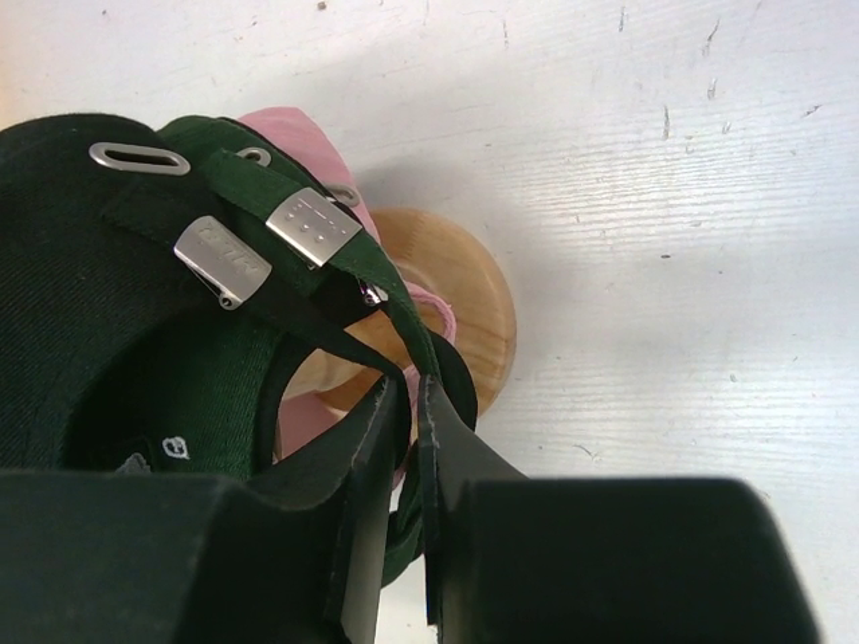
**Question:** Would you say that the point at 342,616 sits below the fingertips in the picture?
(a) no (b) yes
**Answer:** b

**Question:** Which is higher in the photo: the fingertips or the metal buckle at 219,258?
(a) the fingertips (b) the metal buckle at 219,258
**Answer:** b

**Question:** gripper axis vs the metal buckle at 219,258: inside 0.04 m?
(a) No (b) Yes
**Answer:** a

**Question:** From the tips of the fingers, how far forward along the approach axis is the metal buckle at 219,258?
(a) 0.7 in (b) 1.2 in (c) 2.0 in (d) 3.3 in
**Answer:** a

